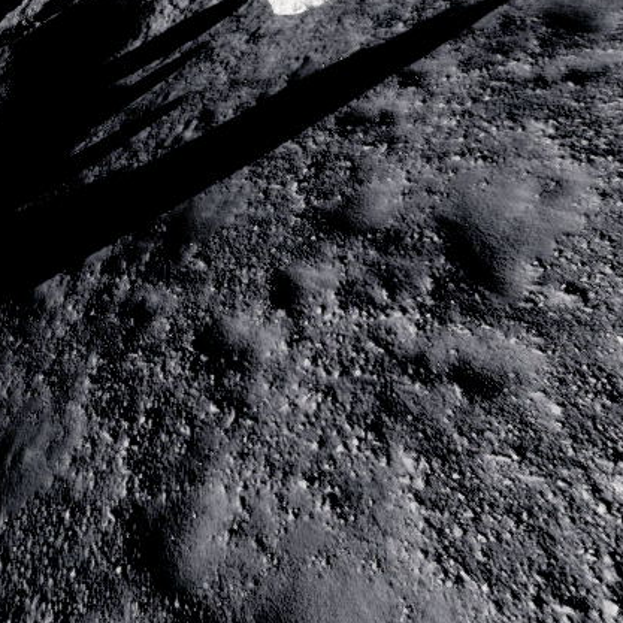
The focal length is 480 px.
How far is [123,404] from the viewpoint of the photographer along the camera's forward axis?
517 centimetres

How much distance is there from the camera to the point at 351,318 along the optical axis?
4.86 meters

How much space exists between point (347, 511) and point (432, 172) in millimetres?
4010

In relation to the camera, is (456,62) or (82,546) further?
(456,62)

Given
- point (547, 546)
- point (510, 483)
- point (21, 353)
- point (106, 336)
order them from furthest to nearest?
point (21, 353) > point (106, 336) > point (510, 483) > point (547, 546)

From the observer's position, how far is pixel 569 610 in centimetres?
283

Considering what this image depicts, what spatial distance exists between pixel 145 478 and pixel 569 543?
350 centimetres

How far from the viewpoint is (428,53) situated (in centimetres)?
781

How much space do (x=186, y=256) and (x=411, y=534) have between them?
468cm

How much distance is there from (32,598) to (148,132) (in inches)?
359

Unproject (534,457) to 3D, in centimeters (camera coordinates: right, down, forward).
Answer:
(152, 103, 345)

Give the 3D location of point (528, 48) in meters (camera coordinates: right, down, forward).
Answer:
(2.69, -3.31, 6.81)

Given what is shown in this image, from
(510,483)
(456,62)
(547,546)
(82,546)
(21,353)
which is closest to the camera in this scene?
(547,546)

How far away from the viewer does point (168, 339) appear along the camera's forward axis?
561cm

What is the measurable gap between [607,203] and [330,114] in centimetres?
436

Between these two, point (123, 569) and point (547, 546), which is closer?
point (547, 546)

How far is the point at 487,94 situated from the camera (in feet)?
21.3

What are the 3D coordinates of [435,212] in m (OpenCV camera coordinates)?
(1.28, -1.02, 5.42)

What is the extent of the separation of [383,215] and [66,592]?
5029mm

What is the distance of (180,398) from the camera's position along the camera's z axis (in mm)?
4949

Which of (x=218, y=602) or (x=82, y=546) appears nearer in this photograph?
(x=218, y=602)

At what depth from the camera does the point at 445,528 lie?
3325 millimetres

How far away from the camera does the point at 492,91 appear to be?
256 inches
